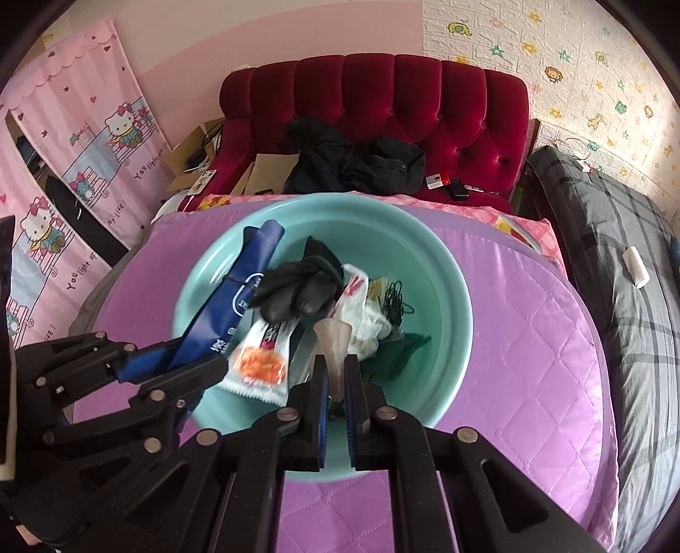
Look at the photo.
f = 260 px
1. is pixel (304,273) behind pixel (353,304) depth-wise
Yes.
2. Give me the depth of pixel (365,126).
822 mm.
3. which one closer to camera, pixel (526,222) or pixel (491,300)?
Pixel (491,300).
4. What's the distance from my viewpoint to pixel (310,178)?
786 mm.
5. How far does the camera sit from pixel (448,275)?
212 mm.
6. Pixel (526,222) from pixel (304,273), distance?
398 mm.
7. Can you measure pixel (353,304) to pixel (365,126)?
887 mm.
